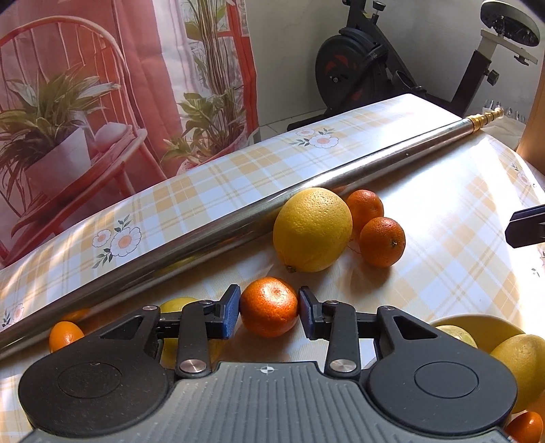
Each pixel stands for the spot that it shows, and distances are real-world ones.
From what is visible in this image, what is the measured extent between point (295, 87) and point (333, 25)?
46.2cm

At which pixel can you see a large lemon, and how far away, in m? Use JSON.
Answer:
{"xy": [312, 230], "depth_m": 0.161}

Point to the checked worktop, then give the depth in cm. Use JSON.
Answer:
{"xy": [443, 239], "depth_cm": 19.6}

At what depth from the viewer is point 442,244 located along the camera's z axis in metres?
0.192

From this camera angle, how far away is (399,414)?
0.039 m

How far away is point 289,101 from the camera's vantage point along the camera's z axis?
129.2 centimetres

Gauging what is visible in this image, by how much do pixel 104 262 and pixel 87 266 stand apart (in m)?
0.025

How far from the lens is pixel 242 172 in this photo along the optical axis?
0.289 meters

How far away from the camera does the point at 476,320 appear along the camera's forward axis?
119mm

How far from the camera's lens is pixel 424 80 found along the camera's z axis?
866 mm

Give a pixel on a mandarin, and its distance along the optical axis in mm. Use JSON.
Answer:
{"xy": [270, 307], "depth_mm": 133}

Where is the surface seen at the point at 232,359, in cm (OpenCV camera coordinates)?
(-2.4, 8.6, 15.4)

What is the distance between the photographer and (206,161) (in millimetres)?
743

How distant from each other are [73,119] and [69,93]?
0.173 feet

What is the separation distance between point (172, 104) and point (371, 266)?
0.605 meters

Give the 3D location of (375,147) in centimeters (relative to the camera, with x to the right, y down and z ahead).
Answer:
(14.0, -10.8, 29.8)

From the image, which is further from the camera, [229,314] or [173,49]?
[173,49]

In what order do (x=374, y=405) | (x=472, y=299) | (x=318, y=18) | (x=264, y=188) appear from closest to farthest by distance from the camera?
(x=374, y=405)
(x=472, y=299)
(x=264, y=188)
(x=318, y=18)

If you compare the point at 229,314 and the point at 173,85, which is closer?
the point at 229,314

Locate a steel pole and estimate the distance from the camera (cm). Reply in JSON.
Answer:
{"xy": [238, 211], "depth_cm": 20.2}

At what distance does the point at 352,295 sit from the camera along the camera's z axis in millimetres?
176
